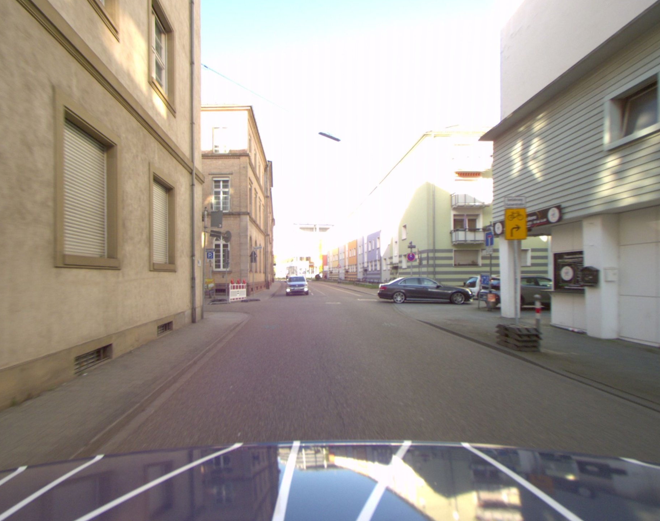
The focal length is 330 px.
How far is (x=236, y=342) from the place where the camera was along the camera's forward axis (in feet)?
26.1

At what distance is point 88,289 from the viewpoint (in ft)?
15.6

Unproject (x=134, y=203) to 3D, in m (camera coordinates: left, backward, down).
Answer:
(3.97, -6.31, -1.15)

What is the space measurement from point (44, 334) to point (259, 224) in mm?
26420

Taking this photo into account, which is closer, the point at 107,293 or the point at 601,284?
the point at 107,293

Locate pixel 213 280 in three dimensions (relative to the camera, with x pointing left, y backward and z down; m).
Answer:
(7.51, -20.13, 1.28)

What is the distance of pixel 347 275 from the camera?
2520 inches

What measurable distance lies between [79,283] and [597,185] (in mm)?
10678

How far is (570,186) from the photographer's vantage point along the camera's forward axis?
29.6 feet

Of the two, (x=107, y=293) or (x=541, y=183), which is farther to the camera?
(x=541, y=183)

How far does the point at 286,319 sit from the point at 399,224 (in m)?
23.5

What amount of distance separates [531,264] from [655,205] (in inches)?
872

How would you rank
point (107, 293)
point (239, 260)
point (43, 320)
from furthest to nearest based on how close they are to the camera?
point (239, 260)
point (107, 293)
point (43, 320)

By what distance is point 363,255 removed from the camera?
50.8m

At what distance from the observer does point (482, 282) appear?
49.0 ft

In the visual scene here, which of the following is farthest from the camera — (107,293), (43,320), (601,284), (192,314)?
(192,314)

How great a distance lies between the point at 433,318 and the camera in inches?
486

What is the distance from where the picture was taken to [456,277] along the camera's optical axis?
1037 inches

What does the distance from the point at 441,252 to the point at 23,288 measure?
1013 inches

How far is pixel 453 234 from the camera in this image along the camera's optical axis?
86.2 ft

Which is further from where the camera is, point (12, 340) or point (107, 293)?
point (107, 293)

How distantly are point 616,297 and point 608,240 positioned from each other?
1335 millimetres

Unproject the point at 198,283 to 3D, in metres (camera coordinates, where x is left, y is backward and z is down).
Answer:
(4.47, -10.55, 0.78)
